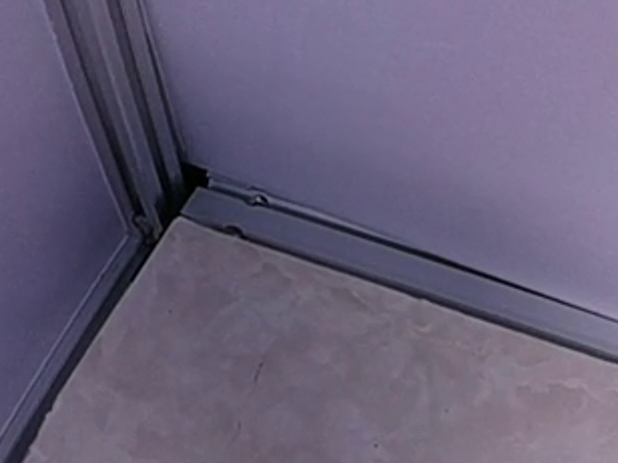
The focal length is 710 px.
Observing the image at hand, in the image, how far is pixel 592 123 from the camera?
0.26 m

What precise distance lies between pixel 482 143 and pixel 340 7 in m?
0.08

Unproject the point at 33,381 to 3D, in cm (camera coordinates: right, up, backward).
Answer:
(-14.9, -7.8, -35.6)

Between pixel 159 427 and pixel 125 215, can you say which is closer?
pixel 159 427

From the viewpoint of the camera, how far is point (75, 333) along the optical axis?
0.37 m

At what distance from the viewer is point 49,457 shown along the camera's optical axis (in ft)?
0.96

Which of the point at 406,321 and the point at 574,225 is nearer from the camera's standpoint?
the point at 574,225

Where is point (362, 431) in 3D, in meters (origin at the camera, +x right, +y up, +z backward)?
(0.022, -0.085, -0.293)

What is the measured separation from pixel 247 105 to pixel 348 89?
0.198ft

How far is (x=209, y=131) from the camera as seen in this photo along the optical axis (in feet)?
1.23

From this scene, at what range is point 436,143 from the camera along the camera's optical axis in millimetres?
306

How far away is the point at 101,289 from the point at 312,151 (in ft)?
0.47

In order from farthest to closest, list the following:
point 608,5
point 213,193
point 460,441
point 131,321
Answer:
point 213,193 > point 131,321 > point 460,441 > point 608,5

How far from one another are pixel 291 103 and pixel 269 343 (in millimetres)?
112

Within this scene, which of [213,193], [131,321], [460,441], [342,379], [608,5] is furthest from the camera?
[213,193]

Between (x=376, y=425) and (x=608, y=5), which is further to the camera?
(x=376, y=425)

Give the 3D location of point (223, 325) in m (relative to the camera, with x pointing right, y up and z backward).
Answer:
(-0.040, -0.044, -0.329)

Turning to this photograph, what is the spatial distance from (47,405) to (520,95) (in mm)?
272

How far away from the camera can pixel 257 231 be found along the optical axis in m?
0.38

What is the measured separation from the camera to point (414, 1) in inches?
10.03

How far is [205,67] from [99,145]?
0.233ft

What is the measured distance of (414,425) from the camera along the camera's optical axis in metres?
0.29

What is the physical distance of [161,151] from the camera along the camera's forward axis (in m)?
0.38
